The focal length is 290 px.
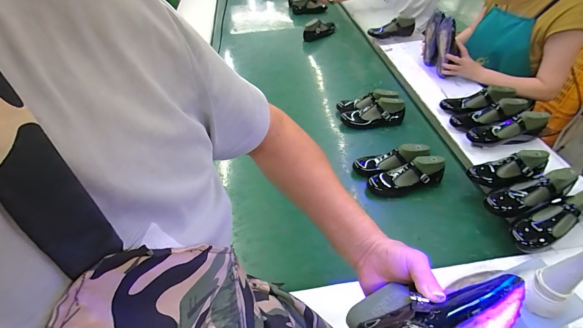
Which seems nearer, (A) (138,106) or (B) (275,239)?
(A) (138,106)

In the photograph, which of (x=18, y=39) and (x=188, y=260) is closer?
(x=18, y=39)

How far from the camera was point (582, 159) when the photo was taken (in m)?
1.434

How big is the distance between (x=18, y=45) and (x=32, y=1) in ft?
0.101

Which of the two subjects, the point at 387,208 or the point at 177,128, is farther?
the point at 387,208

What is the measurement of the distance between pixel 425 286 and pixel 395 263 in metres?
0.047

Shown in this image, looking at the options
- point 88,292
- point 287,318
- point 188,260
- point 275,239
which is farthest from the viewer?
point 275,239

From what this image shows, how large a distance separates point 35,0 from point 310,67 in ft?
5.187

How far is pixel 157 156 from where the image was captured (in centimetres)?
20.2

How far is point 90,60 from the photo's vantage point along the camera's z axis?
0.563 ft

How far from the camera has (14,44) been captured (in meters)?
0.143

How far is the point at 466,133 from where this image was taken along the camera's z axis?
3.040 ft

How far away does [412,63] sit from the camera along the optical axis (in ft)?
4.345

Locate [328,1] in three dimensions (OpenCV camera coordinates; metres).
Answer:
(0.248, -1.080, 1.926)

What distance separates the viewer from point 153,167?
0.198 metres

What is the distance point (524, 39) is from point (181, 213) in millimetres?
1315

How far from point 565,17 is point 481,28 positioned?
304 mm

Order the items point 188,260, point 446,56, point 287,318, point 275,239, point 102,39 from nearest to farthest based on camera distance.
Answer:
point 102,39 < point 188,260 < point 287,318 < point 275,239 < point 446,56

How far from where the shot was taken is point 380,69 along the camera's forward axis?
4.775ft

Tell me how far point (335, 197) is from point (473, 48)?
1.213 meters

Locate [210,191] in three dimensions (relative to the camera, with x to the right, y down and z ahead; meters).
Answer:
(-0.073, 0.025, 0.260)

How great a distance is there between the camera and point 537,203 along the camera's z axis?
2.310 ft

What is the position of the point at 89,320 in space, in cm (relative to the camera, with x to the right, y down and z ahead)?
(-10.5, 8.2, 15.1)
